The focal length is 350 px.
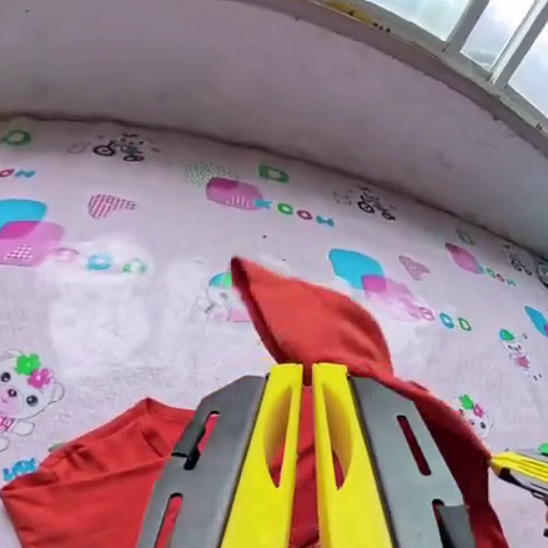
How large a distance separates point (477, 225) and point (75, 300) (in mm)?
1361

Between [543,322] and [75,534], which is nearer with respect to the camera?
[75,534]

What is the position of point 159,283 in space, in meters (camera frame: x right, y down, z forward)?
(-0.180, 0.010, 0.542)

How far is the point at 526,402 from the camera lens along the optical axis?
0.605m

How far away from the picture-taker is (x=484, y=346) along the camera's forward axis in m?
0.696

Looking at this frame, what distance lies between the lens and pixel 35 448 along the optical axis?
11.91 inches

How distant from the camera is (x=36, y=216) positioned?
1.927 feet

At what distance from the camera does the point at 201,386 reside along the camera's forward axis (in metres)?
0.427

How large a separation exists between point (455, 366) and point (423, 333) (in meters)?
0.090

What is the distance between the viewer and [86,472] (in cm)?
29.8

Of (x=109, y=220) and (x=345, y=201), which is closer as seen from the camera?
(x=109, y=220)

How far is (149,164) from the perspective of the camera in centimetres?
82.5

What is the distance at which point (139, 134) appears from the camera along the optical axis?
94.1cm

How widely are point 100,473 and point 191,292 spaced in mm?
305

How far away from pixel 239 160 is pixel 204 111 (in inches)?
7.45

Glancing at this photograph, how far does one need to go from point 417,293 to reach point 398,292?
57mm

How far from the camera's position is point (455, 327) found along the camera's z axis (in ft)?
2.312

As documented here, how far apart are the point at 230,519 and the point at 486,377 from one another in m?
0.732

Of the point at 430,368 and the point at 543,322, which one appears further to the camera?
the point at 543,322

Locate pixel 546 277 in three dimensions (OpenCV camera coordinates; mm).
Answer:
(1078, -52, 1164)

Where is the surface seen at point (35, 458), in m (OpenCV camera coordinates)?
(-0.265, 0.179, 0.294)

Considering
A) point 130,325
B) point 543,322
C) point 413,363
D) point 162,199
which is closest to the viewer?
point 130,325

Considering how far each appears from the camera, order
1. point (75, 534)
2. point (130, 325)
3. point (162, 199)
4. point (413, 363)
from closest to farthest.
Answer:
point (75, 534) < point (130, 325) < point (413, 363) < point (162, 199)
